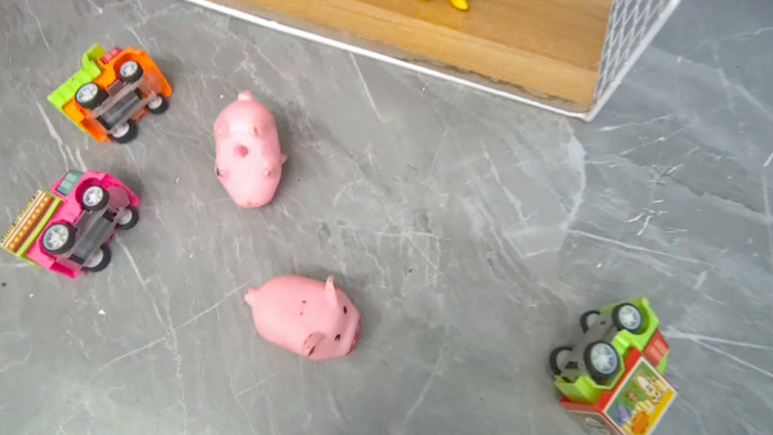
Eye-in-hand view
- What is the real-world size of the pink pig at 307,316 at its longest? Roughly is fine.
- Around 5 centimeters.
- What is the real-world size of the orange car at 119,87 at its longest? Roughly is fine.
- Around 5 centimeters.
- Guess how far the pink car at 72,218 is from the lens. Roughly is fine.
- Around 19 centimeters.
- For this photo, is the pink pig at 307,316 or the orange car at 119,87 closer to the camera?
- The pink pig.
